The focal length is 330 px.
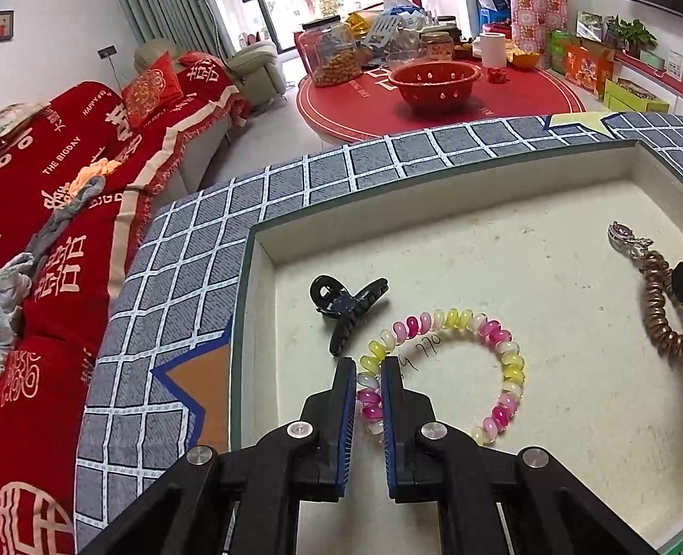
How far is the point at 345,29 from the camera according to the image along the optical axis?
2.888 feet

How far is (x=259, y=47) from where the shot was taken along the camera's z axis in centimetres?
198.1

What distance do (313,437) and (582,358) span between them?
0.401 ft

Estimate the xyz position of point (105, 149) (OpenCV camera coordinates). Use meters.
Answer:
(-1.213, -0.643, 1.244)

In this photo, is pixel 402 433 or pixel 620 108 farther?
pixel 620 108

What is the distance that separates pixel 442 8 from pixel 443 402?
434.1cm

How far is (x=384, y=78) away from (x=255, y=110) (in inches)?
65.69

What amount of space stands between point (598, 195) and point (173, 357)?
0.309 m

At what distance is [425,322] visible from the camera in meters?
0.145

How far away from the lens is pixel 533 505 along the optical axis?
0.045 m

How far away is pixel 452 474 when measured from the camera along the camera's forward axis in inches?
2.28

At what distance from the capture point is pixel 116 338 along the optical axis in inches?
8.57

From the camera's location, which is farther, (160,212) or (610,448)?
(160,212)

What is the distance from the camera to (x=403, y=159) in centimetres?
25.9

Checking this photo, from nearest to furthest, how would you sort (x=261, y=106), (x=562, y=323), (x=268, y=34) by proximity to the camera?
(x=562, y=323) → (x=261, y=106) → (x=268, y=34)

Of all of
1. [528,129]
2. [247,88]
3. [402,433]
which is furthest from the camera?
[247,88]

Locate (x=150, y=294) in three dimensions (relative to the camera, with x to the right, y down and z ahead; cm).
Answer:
(-16.3, 1.4, 24.4)

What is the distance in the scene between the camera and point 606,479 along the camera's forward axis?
0.079 meters

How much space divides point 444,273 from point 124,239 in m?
0.898

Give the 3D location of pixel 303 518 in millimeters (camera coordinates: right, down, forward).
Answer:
(-18, 101, 110)

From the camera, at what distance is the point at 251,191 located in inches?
11.44

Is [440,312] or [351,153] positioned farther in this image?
[351,153]

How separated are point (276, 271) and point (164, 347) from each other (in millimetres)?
97
